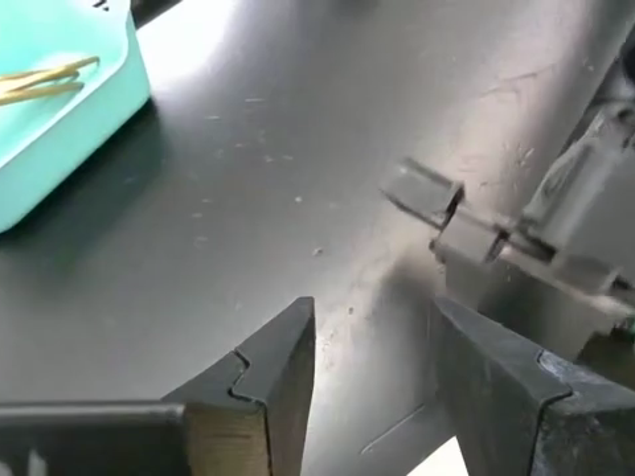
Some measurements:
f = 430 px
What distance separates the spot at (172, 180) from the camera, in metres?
Depth: 0.316 metres.
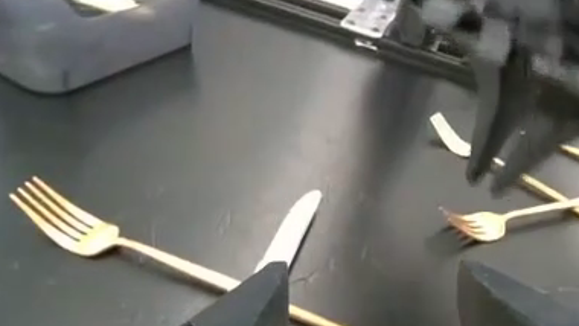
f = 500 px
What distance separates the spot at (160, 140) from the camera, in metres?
Depth: 0.381 metres.
